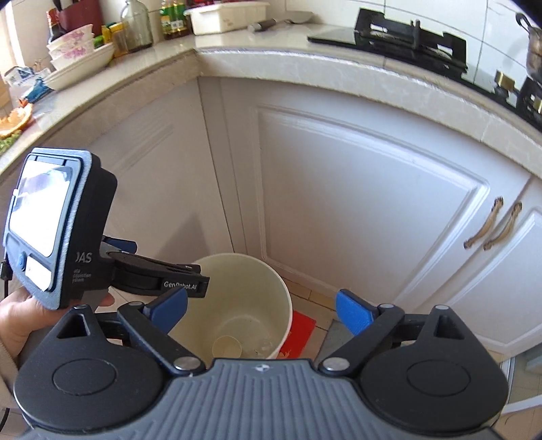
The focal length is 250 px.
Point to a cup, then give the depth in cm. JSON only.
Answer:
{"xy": [226, 346], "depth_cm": 56.8}

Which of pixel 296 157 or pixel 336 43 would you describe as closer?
pixel 336 43

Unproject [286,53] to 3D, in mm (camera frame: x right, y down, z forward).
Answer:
(31, -243, 278)

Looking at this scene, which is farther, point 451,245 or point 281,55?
point 451,245

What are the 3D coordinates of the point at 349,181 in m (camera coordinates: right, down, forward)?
(0.161, -0.096, 0.447)

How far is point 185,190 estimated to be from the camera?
1.780ft

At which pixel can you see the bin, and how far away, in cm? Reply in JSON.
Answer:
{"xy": [236, 304], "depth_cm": 63.1}

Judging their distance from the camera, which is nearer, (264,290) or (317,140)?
(317,140)

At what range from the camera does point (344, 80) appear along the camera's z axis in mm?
273

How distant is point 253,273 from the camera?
20.53 inches

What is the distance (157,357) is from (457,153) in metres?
0.42

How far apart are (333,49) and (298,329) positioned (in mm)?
704

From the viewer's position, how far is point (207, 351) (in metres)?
0.56

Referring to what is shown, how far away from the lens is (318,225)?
1.922 ft

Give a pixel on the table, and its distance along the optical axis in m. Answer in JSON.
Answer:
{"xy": [142, 67], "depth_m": 0.271}

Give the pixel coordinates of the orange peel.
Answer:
[15,120]

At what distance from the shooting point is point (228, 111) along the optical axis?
1.512ft

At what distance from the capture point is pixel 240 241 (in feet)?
2.73

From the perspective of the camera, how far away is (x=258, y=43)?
0.30 meters

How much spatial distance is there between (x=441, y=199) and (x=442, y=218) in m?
0.04

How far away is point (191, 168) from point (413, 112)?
1.478ft
